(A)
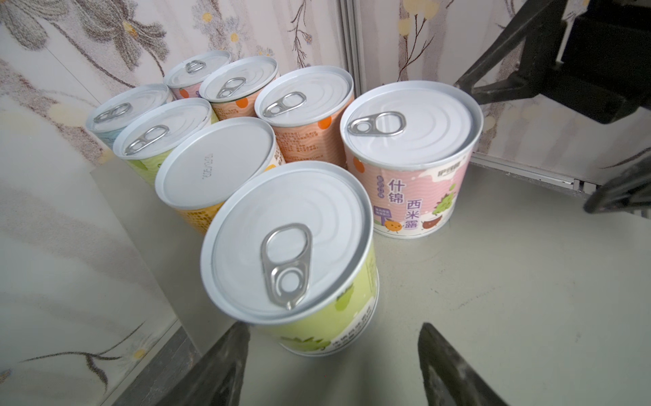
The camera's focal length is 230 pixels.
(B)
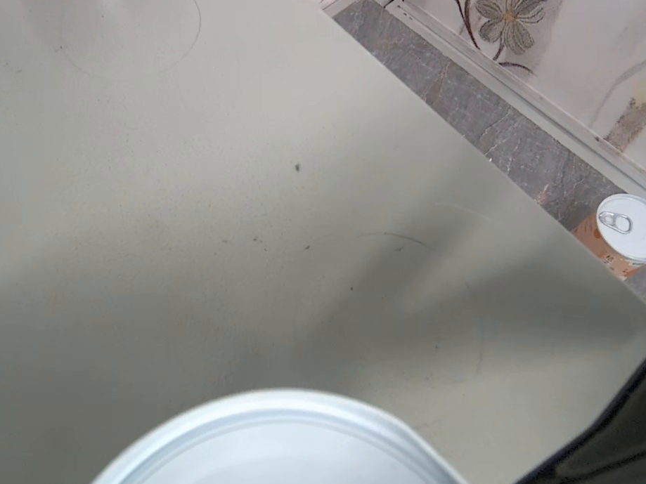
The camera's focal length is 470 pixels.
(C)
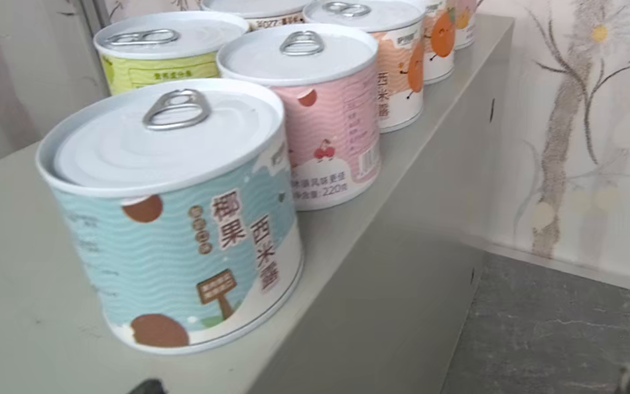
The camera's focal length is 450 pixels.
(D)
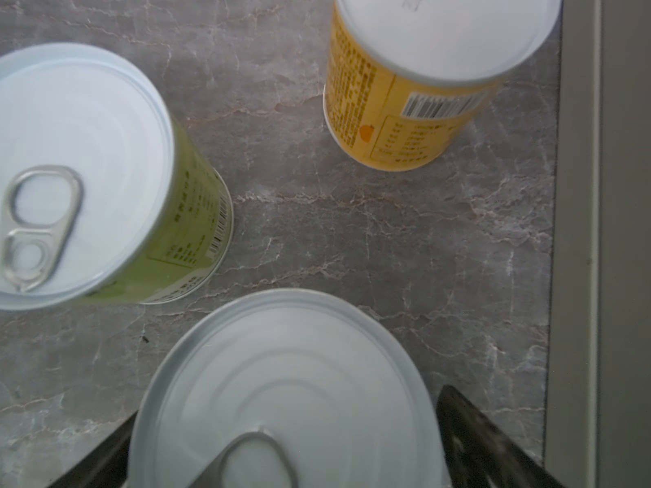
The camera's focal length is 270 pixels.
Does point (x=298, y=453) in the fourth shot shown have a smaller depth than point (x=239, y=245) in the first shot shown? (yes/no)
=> Yes
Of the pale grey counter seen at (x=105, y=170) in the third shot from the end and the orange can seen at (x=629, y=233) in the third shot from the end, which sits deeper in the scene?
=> The orange can
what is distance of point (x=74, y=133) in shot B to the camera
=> ~172 mm
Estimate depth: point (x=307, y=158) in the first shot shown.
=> ~166 mm
